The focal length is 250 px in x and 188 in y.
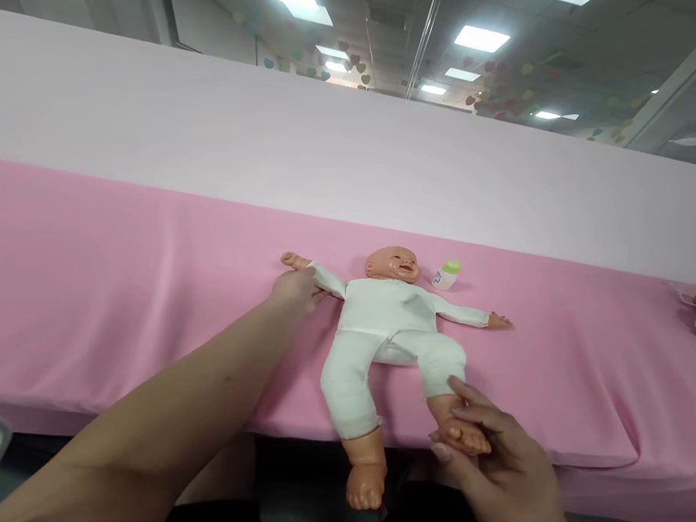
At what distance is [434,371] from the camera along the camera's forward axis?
0.27 meters

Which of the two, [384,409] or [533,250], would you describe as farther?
[533,250]

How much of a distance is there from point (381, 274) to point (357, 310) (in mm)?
118

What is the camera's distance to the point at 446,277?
0.56 m

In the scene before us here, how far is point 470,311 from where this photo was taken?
0.46 metres

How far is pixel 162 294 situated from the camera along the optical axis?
0.46 metres

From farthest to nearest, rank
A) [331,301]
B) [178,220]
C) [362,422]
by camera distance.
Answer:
[178,220] > [331,301] > [362,422]

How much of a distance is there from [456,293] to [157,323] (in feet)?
1.88

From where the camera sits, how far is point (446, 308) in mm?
452

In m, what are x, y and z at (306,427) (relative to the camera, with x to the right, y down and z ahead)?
(-0.047, 0.259, 0.291)

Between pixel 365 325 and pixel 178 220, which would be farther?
pixel 178 220

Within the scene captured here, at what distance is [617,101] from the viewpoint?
5.292 feet

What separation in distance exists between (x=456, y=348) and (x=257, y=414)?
0.839 ft

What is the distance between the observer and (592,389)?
363 mm

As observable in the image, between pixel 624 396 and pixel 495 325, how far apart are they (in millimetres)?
233

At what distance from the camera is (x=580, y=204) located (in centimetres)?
86.3

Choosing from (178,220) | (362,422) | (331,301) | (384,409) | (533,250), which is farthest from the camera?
(533,250)

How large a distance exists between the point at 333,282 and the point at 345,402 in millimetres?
256

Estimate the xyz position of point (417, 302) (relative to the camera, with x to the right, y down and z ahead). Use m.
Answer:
(0.124, 0.099, 0.424)

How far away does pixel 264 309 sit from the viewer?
33.0 centimetres

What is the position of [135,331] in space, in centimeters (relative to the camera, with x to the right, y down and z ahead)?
(-30.8, 13.7, 39.1)

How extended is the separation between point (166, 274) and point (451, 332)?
56.7cm

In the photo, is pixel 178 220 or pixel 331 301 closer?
pixel 331 301
